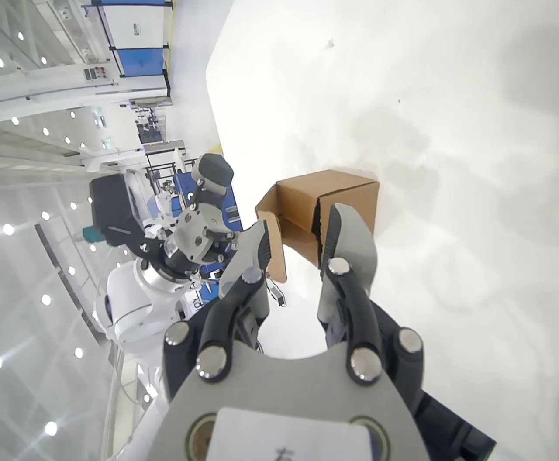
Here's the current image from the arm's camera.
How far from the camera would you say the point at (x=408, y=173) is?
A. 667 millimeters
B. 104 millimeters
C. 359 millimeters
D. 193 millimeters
D. 193 millimeters
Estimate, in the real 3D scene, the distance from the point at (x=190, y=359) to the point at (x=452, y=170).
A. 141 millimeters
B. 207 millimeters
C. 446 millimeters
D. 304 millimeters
B. 207 millimeters
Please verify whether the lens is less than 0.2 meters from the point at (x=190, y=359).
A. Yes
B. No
A. Yes
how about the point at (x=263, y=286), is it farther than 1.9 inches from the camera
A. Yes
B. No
A. Yes
